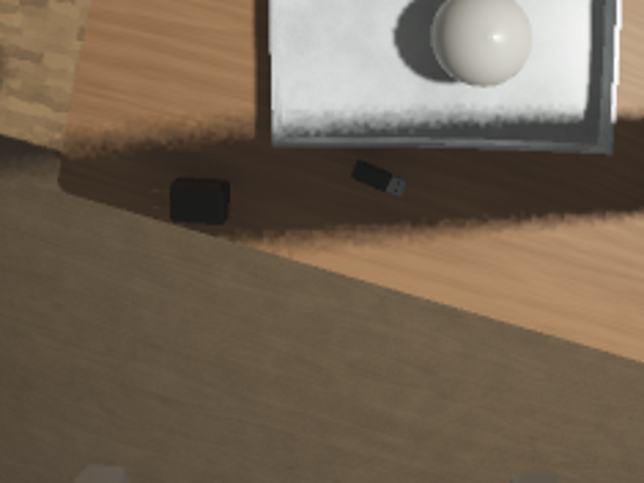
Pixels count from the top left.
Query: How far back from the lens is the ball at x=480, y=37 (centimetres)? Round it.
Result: 37 cm
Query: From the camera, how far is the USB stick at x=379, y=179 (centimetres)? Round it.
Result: 46 cm
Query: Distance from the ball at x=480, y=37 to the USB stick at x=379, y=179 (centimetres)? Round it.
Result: 13 cm
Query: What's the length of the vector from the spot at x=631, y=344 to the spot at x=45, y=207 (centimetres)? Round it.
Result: 132 cm
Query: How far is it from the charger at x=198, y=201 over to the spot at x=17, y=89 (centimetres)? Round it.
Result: 18 cm
